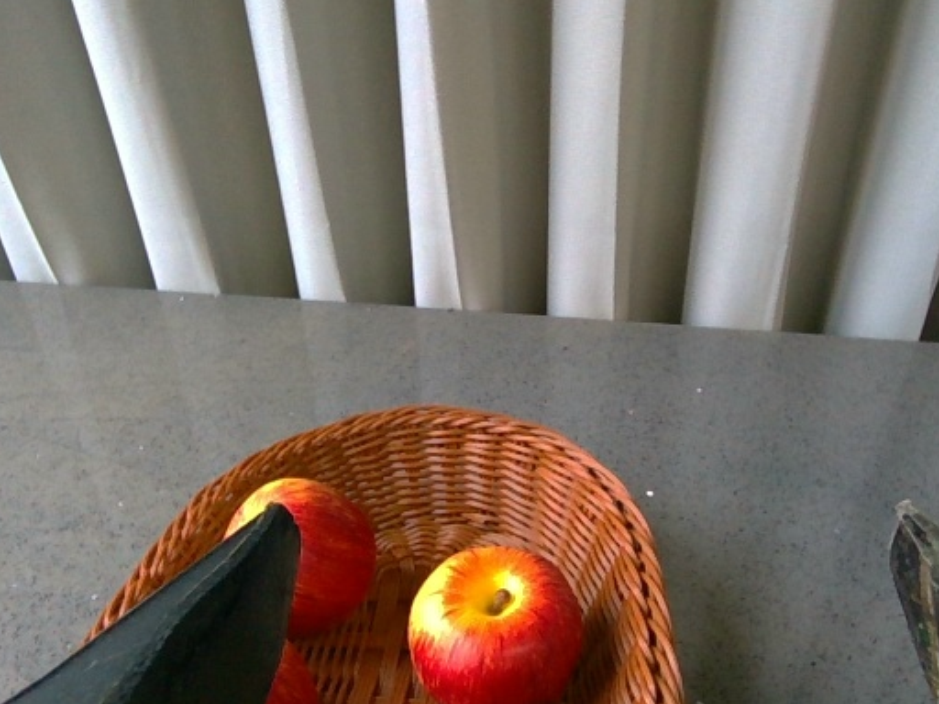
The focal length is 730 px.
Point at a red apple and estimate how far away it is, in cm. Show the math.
Pixel: (496, 622)
Endpoints: (409, 636), (582, 636)
Apparent size = 582 - 409 = 173 px
Physical size ~ 7.0 cm
Distance = focal length * physical size / apparent size = 730 * 7.0 / 173 = 29.5 cm
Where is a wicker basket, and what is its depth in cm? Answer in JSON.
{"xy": [446, 477], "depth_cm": 43.4}
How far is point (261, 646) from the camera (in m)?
0.088
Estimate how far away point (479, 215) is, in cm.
65.2
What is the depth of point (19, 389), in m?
0.602
